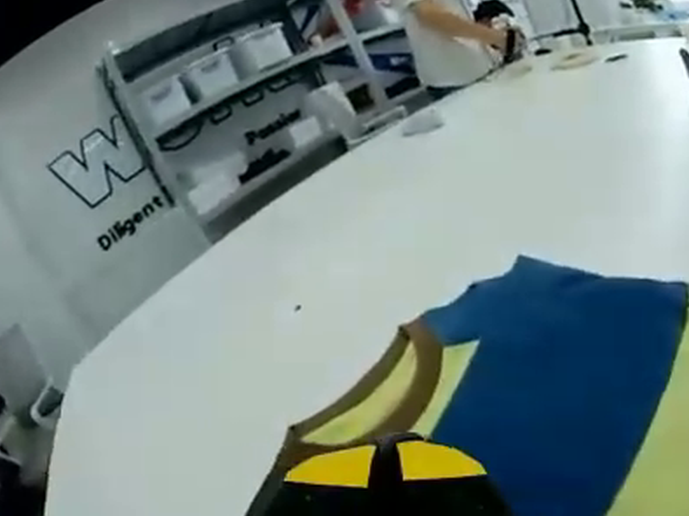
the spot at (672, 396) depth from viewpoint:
0.13 m
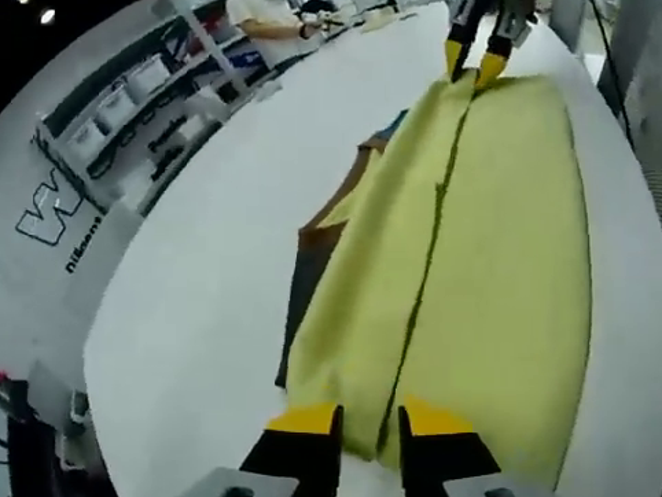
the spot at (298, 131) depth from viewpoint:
0.46 m
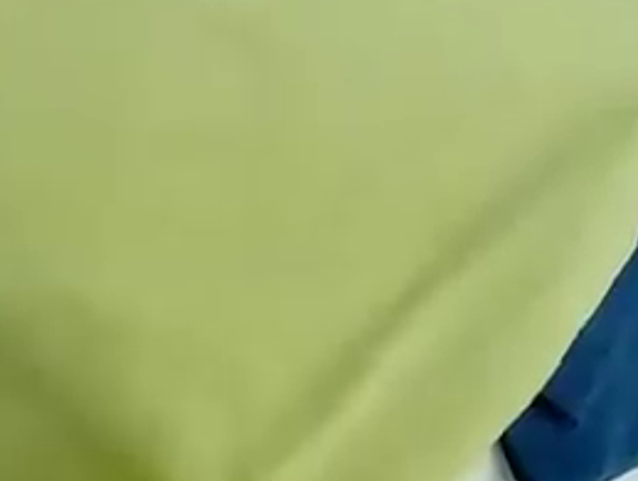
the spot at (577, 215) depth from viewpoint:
0.14 m
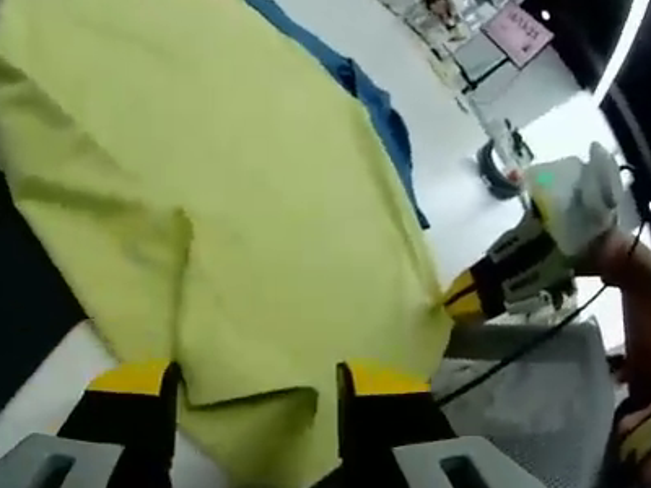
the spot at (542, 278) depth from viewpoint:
0.25 m
